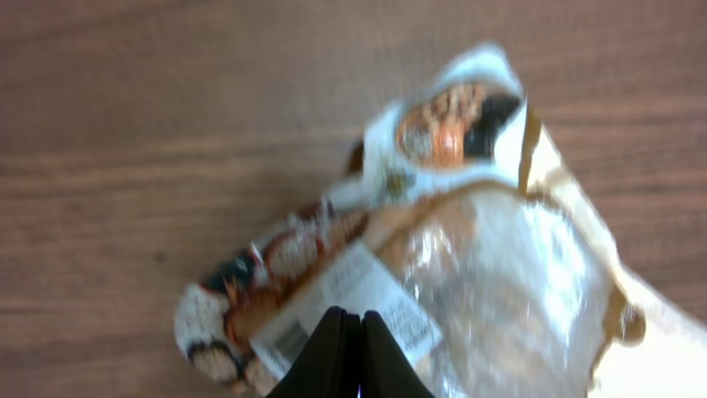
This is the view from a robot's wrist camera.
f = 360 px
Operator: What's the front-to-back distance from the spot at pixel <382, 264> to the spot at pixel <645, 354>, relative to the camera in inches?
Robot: About 1.7 inches
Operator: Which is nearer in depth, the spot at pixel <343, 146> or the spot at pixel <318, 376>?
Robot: The spot at pixel <318, 376>
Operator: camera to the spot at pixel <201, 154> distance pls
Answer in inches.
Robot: About 5.7 inches
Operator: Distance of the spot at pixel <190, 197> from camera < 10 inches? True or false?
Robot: True
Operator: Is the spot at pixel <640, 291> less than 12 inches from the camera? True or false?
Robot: True
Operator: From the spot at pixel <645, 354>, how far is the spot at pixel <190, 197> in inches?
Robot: About 7.9 inches
